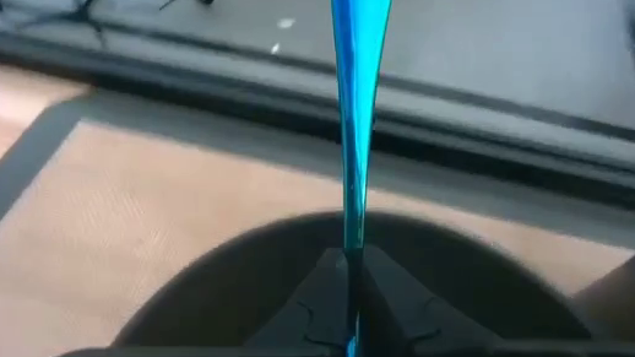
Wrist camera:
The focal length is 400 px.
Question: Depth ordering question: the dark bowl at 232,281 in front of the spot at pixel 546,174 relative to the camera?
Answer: Yes

